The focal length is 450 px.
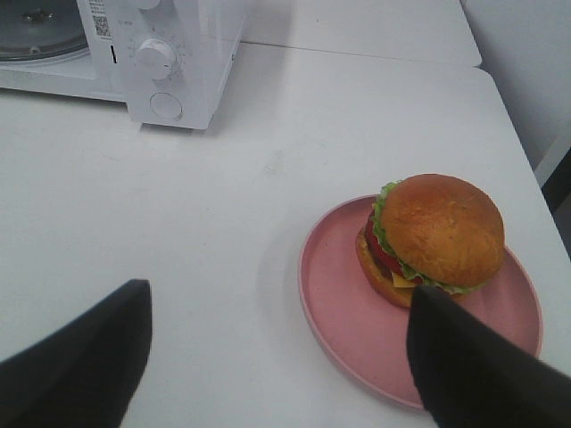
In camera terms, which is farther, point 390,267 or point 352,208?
point 352,208

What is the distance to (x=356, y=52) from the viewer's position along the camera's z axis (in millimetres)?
682

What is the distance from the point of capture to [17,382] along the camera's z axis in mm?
65

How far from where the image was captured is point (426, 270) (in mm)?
343

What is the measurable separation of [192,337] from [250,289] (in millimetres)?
63

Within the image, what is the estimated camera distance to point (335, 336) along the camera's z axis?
362mm

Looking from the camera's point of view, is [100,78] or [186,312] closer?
[186,312]

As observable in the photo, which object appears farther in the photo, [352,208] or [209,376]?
[352,208]

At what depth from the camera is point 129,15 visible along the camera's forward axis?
0.427 meters

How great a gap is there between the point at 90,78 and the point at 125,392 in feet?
1.531

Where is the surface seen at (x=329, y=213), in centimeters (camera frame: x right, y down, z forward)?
(4.2, 1.5, 42.2)

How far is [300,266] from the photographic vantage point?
38.3cm

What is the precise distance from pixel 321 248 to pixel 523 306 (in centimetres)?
17.6

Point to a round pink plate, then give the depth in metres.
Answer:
[348,304], 0.384 metres

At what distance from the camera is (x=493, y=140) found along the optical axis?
557 mm

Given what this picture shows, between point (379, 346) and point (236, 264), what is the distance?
0.469 feet

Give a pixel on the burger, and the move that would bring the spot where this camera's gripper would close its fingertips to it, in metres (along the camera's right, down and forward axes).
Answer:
(433,239), offset (0.111, 0.000, 0.218)

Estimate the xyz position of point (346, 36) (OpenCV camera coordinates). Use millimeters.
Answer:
(97, -257, 712)

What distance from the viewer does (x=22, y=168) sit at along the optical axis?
1.581ft
